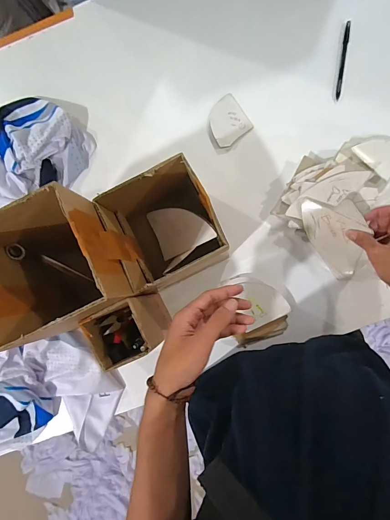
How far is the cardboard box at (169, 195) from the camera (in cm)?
51.4
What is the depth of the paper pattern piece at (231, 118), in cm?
59.7
